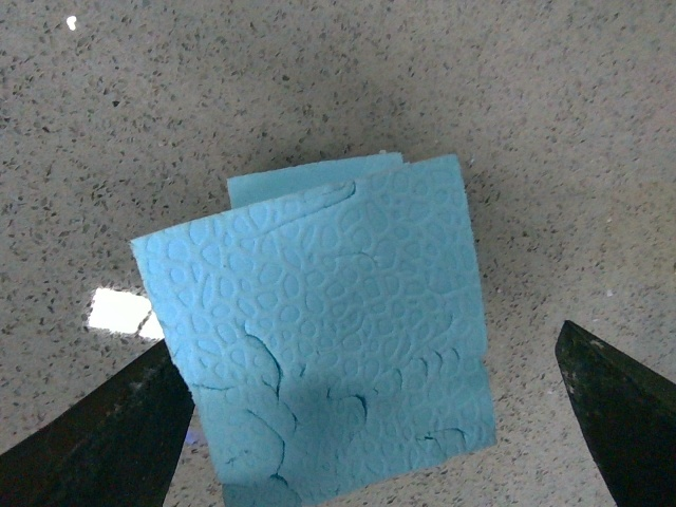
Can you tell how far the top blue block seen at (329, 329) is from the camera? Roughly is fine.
78 millimeters.
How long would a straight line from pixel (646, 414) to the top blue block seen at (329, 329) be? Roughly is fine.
59 millimeters.
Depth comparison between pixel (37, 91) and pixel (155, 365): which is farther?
Pixel (37, 91).
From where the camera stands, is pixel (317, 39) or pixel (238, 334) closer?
Pixel (238, 334).
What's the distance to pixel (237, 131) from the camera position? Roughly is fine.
183 millimeters.
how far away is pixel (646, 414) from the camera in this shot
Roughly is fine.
75 millimeters.
